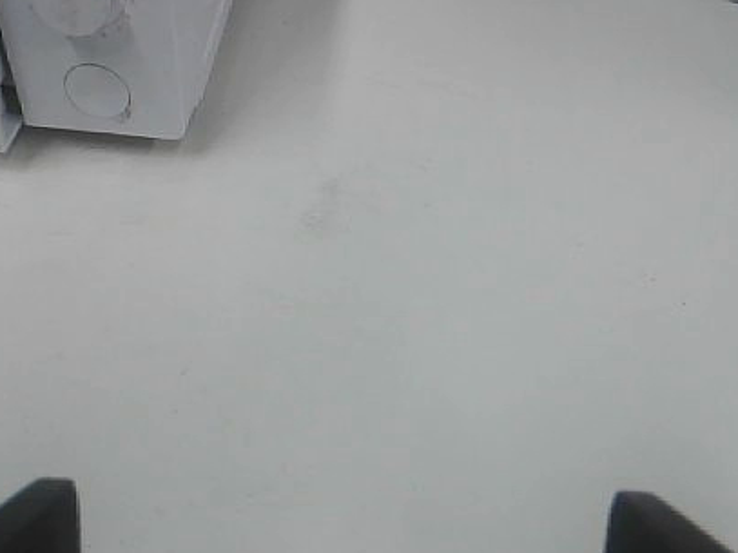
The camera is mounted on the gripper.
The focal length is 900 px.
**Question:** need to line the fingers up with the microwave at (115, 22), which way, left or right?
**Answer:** Left.

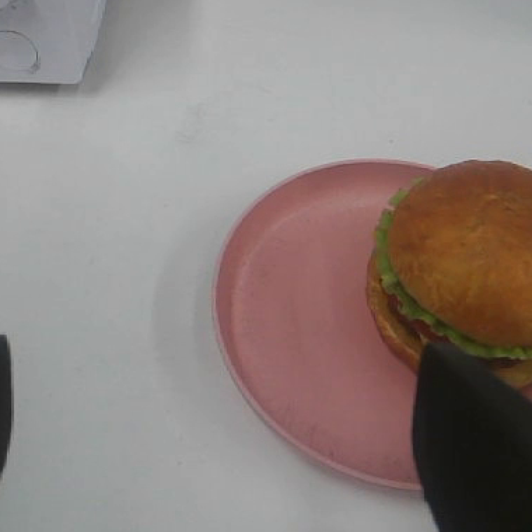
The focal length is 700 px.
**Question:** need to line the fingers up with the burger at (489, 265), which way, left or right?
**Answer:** Right.

